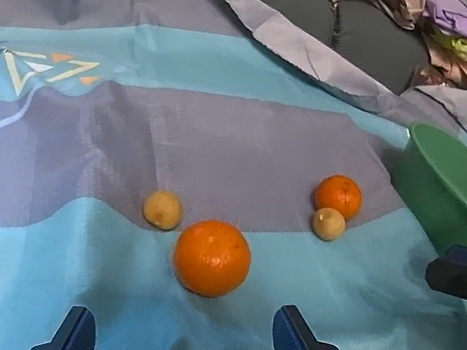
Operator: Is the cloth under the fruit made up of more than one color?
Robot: Yes, the cloth has blue and grey areas.
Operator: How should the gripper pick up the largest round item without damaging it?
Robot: Grip gently around its sides
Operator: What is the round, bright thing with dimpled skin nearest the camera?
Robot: An orange citrus fruit
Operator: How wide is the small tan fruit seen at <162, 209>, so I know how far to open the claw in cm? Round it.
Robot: The span of the small tan fruit seen at <162, 209> from edge to edge is 3 cm.
